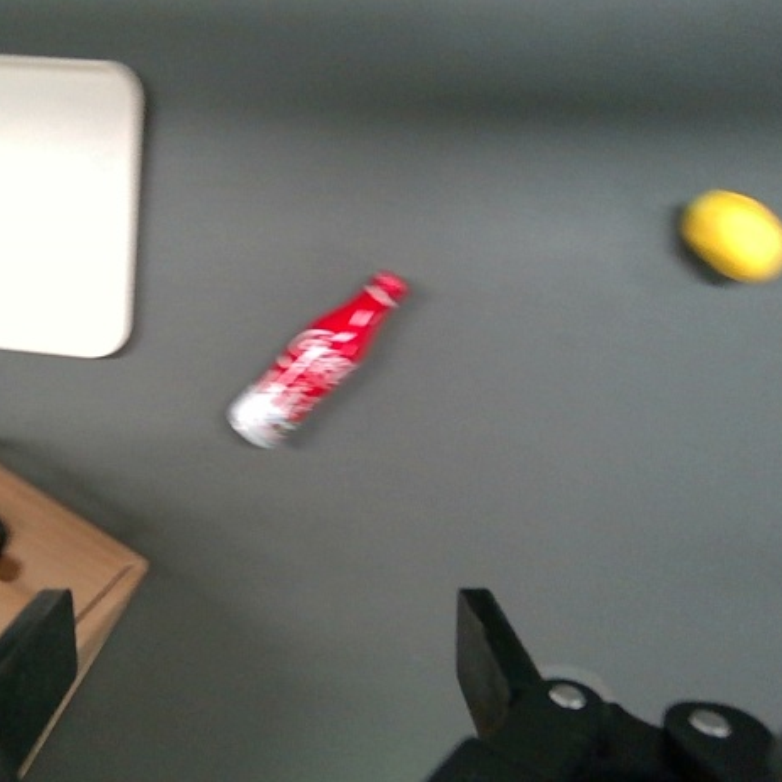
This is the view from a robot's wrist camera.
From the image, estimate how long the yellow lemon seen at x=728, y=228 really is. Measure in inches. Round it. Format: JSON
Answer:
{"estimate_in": 4}
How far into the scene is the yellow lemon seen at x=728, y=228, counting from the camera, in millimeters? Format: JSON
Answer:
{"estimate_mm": 532}
